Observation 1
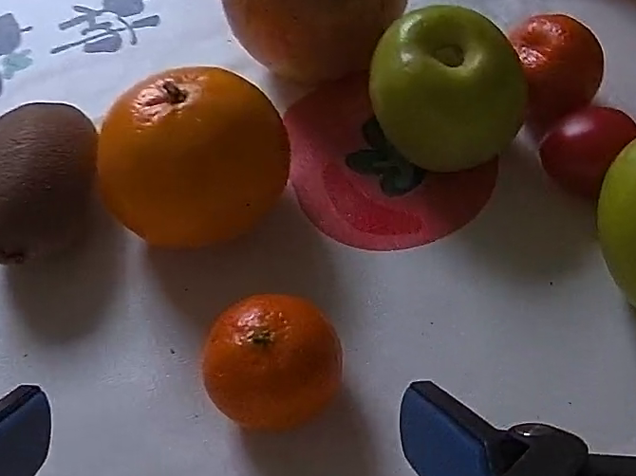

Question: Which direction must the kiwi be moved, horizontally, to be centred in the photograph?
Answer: Right.

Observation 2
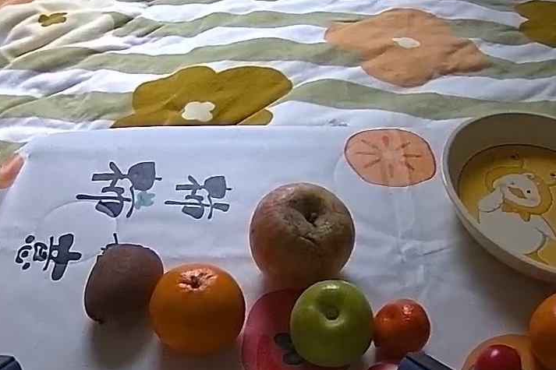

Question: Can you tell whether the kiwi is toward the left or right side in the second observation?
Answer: Left.

